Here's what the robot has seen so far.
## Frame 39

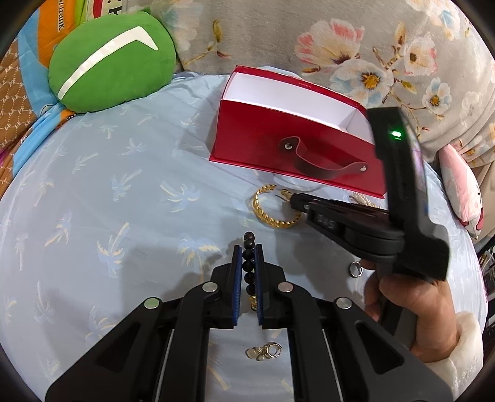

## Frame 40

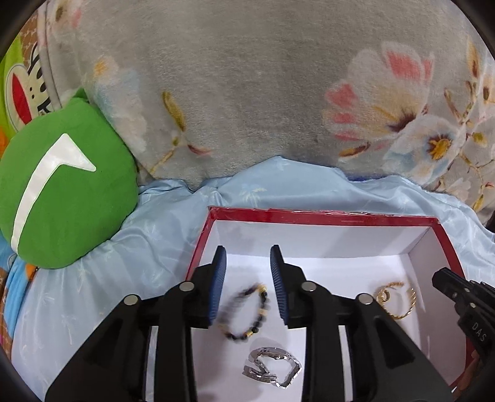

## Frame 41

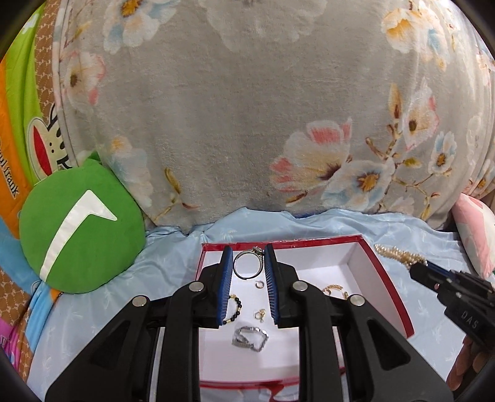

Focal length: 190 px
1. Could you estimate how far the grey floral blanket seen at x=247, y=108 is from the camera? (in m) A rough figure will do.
Around 0.31 m.
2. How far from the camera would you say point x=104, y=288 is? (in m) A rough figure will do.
Around 0.31 m.
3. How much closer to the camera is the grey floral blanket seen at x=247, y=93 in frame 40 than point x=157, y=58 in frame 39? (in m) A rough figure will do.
0.12 m.
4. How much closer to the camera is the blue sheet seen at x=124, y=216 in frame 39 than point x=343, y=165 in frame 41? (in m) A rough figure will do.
0.22 m.
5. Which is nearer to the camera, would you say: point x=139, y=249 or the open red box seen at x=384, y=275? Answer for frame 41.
The open red box seen at x=384, y=275.
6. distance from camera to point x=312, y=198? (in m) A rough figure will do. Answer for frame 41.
Around 0.46 m.
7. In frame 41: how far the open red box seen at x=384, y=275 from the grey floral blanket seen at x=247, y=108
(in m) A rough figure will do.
Around 0.39 m.
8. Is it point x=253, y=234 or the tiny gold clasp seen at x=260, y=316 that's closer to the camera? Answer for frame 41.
The tiny gold clasp seen at x=260, y=316.
